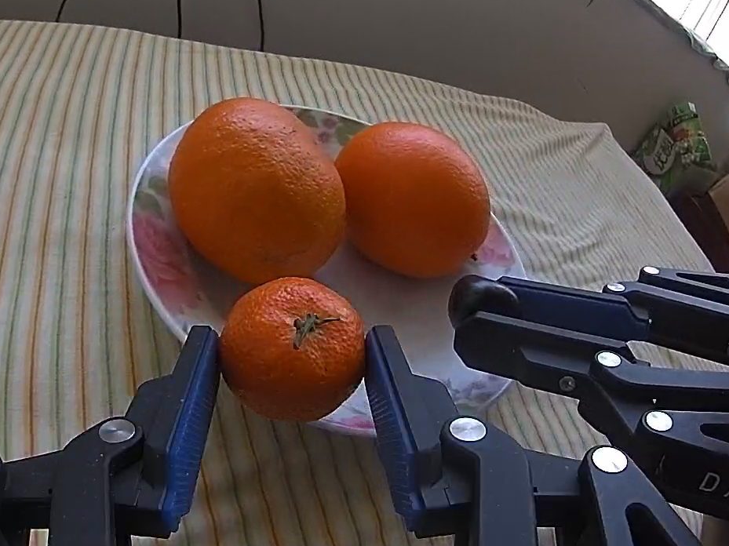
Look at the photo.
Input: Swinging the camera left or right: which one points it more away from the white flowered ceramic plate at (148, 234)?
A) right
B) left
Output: A
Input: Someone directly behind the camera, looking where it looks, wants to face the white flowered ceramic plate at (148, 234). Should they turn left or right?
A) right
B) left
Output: B
